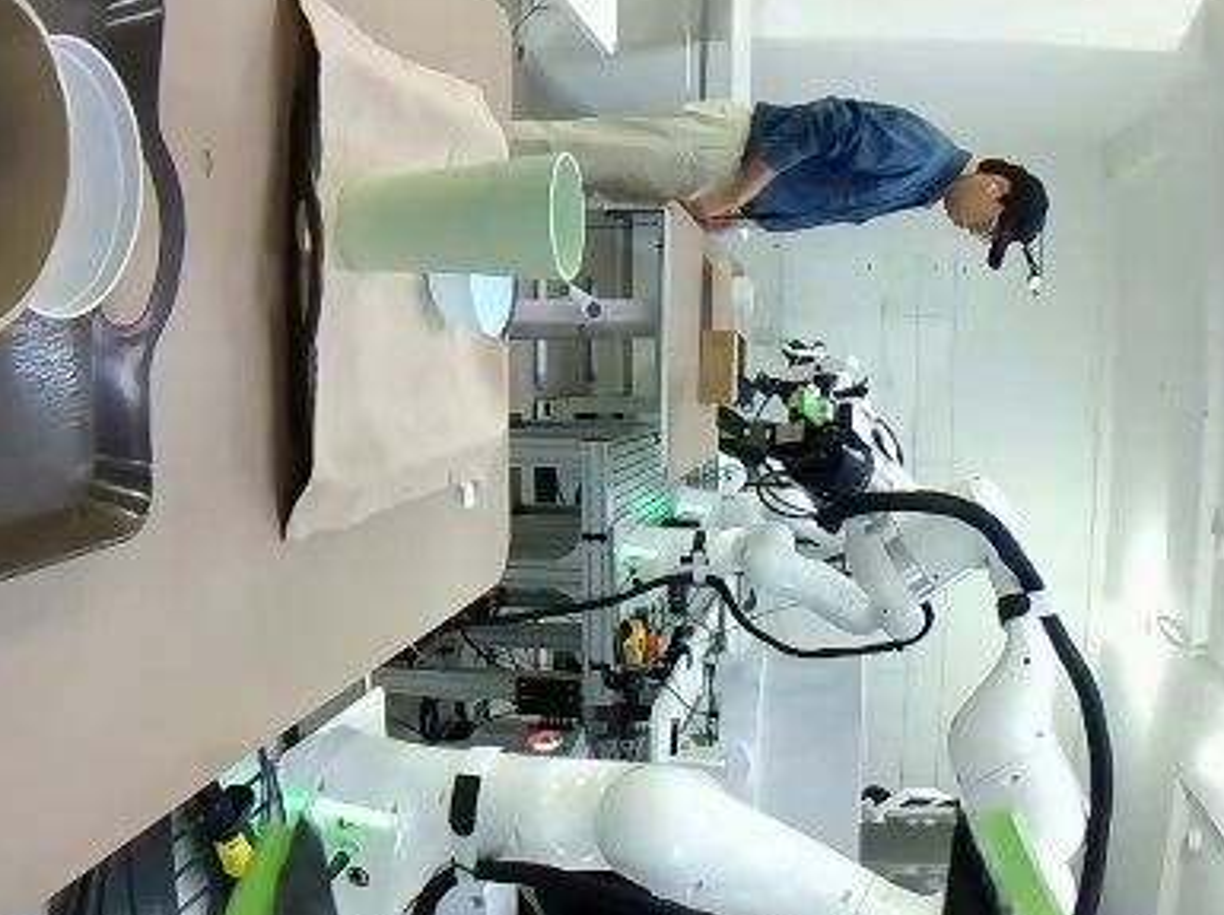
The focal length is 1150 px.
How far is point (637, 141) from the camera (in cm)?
260.0
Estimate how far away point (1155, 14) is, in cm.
353.6
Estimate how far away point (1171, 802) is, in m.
3.697
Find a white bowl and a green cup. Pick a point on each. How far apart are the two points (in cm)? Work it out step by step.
White bowl: at (103, 195), depth ≈ 43.0 cm
Green cup: at (507, 214), depth ≈ 71.5 cm
Gap across the image ≈ 13.6 cm
Depth gap = 71.5 - 43.0 = 28.5 cm
Distance = sqrt(gap across the image^2 + depth gap^2) = sqrt(13.6^2 + 28.5^2) = 31.6 cm
